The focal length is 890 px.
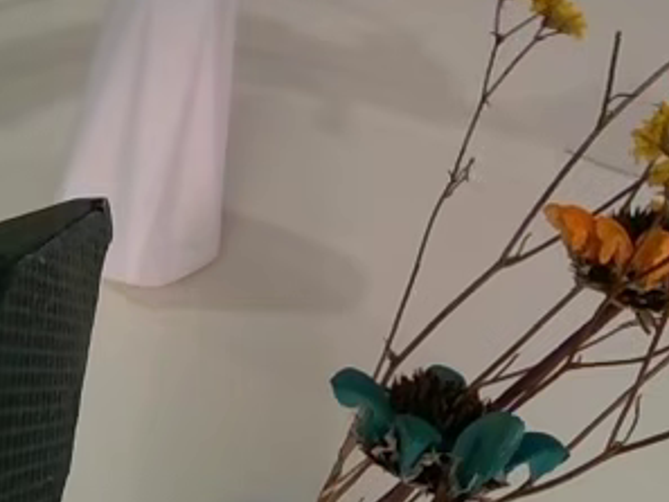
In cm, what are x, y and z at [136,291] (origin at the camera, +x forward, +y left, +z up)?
(40.5, 8.9, -1.7)

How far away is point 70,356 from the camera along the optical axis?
0.09 m

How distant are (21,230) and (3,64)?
0.45 metres

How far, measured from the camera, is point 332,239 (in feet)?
1.52

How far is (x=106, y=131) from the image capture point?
0.36 m

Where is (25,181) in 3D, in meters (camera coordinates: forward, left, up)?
(0.436, 0.152, 0.035)

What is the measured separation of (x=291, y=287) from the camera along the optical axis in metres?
0.43

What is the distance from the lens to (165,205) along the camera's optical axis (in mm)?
375

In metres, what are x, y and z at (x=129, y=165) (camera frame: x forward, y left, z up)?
(0.363, 0.084, 0.036)

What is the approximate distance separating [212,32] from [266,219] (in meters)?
0.14

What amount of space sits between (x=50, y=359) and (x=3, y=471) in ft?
0.04

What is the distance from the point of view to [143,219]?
37.8cm

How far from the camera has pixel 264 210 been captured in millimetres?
466

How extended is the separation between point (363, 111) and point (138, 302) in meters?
0.21

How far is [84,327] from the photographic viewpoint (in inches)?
3.85

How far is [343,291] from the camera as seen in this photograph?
44.1cm
